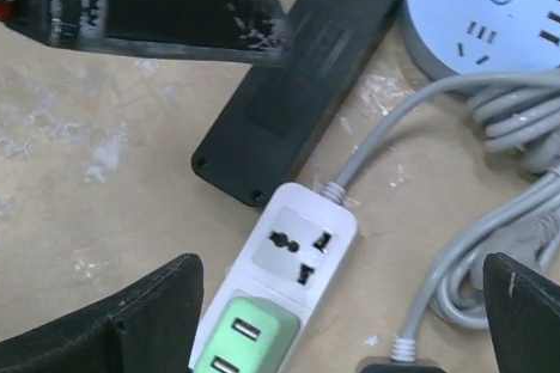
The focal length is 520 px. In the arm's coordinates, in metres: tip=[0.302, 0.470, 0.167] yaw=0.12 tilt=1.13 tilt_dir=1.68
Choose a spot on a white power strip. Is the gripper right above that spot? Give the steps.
White power strip: at (280, 273)
Spot straight below the gripper: (343, 298)
Gap right in the image ≈ -0.033 m
Gap up in the image ≈ 0.011 m
Image right, in the arm's axes = (cos(yaw), sin(yaw)) = (cos(0.12), sin(0.12)) = (0.993, 0.120)
Image up, in the arm's axes = (-sin(yaw), cos(yaw)) = (-0.120, 0.993)
Move = gap right · image right + gap up · image up = -0.033 · (0.993, 0.120) + 0.011 · (-0.120, 0.993) = (-0.034, 0.007) m
Target = tip + move = (0.302, 0.470) + (-0.034, 0.007) = (0.268, 0.477) m
Distance to move = √((-0.034)² + 0.007²) = 0.035 m
Lined up (within 0.02 m)? 0.035 ≥ 0.02, so no
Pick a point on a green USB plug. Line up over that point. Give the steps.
Green USB plug: at (255, 330)
Spot straight below the gripper: (343, 298)
Gap right in the image ≈ -0.038 m
Gap up in the image ≈ -0.019 m
Image right, in the arm's axes = (cos(yaw), sin(yaw)) = (cos(0.12), sin(0.12)) = (0.993, 0.120)
Image up, in the arm's axes = (-sin(yaw), cos(yaw)) = (-0.120, 0.993)
Move = gap right · image right + gap up · image up = -0.038 · (0.993, 0.120) + (-0.019) · (-0.120, 0.993) = (-0.035, -0.023) m
Target = tip + move = (0.302, 0.470) + (-0.035, -0.023) = (0.267, 0.447) m
Distance to move = √((-0.035)² + (-0.023)²) = 0.042 m
Lined up to begin with (within 0.02 m)? 0.042 ≥ 0.02, so no
